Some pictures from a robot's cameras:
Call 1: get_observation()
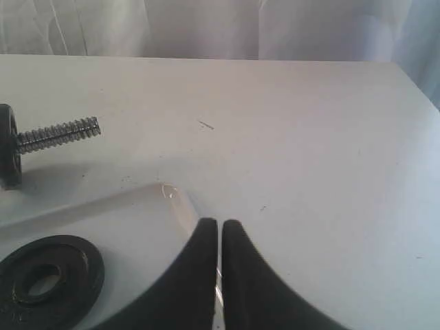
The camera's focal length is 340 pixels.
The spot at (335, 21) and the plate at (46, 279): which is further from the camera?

The spot at (335, 21) lies farther out.

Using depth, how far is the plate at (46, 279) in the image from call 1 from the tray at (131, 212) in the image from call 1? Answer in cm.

It's about 9.3 cm.

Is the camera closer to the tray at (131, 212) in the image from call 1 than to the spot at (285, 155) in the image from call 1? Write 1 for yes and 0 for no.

1

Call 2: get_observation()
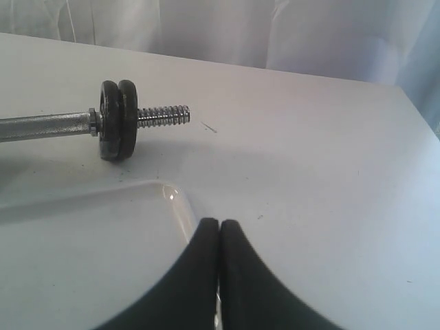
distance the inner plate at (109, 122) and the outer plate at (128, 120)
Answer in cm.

Looks like 1.8 cm.

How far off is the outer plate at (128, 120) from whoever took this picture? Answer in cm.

I'd say 33.5 cm.

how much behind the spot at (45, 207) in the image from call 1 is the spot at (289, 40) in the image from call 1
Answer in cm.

The spot at (289, 40) in the image from call 1 is 30.2 cm farther back.

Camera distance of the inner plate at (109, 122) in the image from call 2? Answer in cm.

Roughly 33.1 cm.

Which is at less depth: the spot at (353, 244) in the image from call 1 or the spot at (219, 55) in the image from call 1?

The nearer one is the spot at (353, 244) in the image from call 1.

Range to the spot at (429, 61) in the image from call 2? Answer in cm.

Maybe 62.0 cm.

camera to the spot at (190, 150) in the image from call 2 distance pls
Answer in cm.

The depth is 42.4 cm.

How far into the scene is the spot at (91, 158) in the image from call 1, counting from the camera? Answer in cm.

41.8 cm, roughly.

